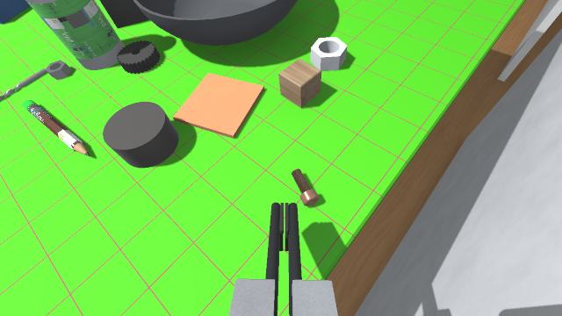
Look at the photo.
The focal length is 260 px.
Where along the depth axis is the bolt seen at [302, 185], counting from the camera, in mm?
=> about 195 mm
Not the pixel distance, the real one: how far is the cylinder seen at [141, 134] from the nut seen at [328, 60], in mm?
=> about 185 mm
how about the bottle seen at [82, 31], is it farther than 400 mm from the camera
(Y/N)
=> N
